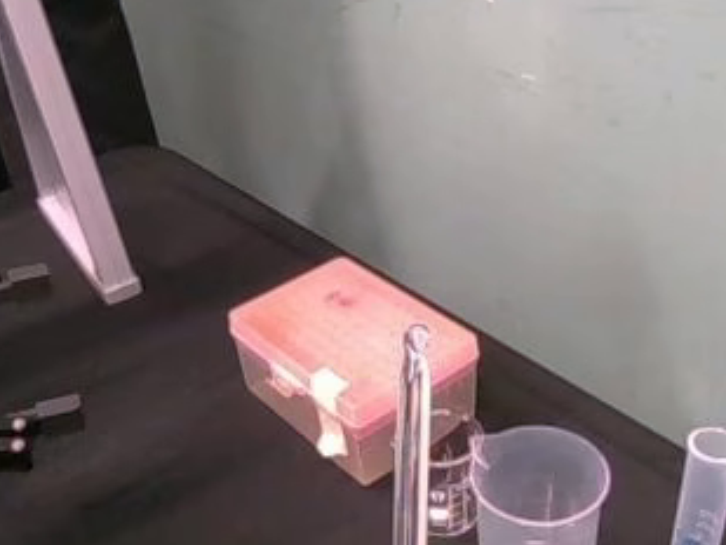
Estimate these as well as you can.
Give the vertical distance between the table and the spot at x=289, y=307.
2.1 inches.

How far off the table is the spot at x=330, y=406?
1.8 inches.

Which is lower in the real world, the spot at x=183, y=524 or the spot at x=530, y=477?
The spot at x=183, y=524.

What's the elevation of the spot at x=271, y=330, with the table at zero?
2.0 inches.

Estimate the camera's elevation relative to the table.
13.6 inches.

